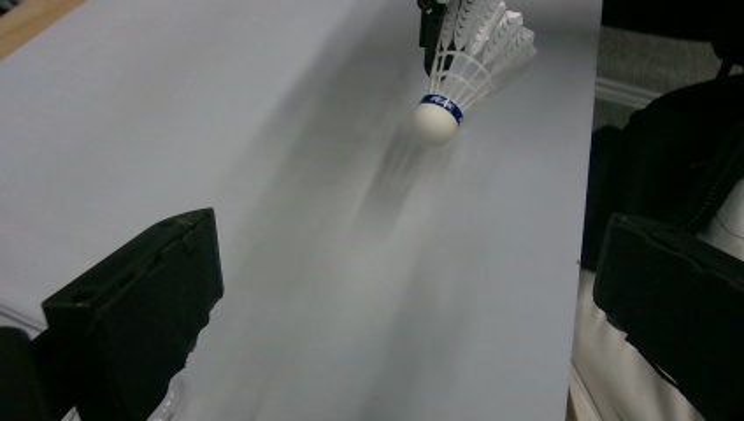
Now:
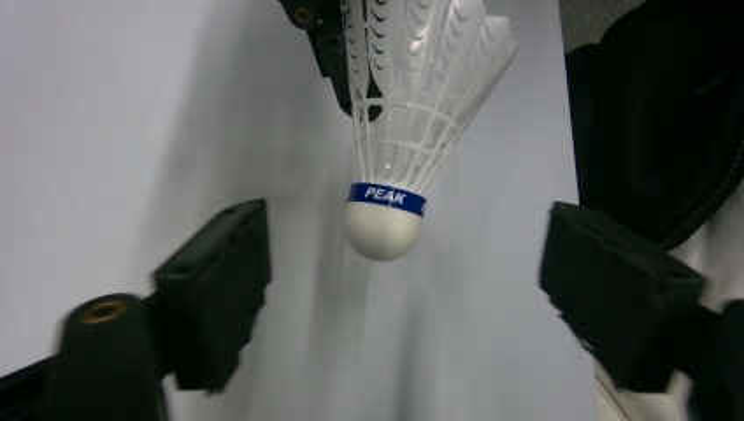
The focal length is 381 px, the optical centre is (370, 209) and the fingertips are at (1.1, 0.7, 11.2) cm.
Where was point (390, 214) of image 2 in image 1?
[442, 112]
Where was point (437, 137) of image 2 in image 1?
[479, 82]
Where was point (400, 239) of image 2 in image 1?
[444, 130]
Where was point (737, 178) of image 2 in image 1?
[716, 204]
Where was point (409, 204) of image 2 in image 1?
[454, 111]
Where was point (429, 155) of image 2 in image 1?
[471, 91]
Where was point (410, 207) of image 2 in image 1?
[454, 113]
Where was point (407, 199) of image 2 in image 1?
[454, 108]
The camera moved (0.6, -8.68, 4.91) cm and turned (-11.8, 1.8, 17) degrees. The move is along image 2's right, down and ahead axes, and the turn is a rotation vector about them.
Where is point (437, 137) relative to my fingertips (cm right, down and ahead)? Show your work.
In image 1: (479, 82)
Lens distortion: small
Corrected for the turn = (479, 82) rotated by (11.8, -1.8, -17) degrees = (419, -39)
Parallax in y = -39 − 137 = -176 px
Pixels from centre = -39 − 209 = -248 px
Depth = (focal length × move down − pixels from centre × move ahead) ÷ parallax = (381 × (-8.68) − (-248) × 4.91) ÷ (-176) = (-3307.08 − (-1217.68)) ÷ (-176) = -2089.4 ÷ (-176) = 11.9 cm
Right of the camera = (x − centre x) × depth ÷ focal length = (437 − 370) × 11.9 ÷ 381 = 2.1 cm
Down from the camera = (y − centre y) × depth ÷ focal length = (137 − 209) × 11.9 ÷ 381 = -2.2 cm
From the fingertips = (right, down, depth) − fingertips = (2.1, -2.2, 11.9) − (1.1, 0.7, 11.2) = (1.0, -2.9, 0.7) cm
Between the fingers? no
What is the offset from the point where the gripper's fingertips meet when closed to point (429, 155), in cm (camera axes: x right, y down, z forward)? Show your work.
In image 1: (471, 91)
Lens distortion: small
Corrected for the turn = (471, 91) rotated by (11.8, -1.8, -17) degrees = (413, -26)
Parallax in y = -26 − 155 = -181 px
Pixels from centre = -26 − 209 = -235 px
Depth = (focal length × move down − pixels from centre × move ahead) ÷ parallax = (381 × (-8.68) − (-235) × 4.91) ÷ (-181) = (-3307.08 − (-1153.85)) ÷ (-181) = -2153.23 ÷ (-181) = 11.9 cm
Right of the camera = (x − centre x) × depth ÷ focal length = (429 − 370) × 11.9 ÷ 381 = 1.8 cm
Down from the camera = (y − centre y) × depth ÷ focal length = (155 − 209) × 11.9 ÷ 381 = -1.7 cm
From the fingertips = (right, down, depth) − fingertips = (1.8, -1.7, 11.9) − (1.1, 0.7, 11.2) = (0.7, -2.4, 0.7) cm
Between the fingers? no
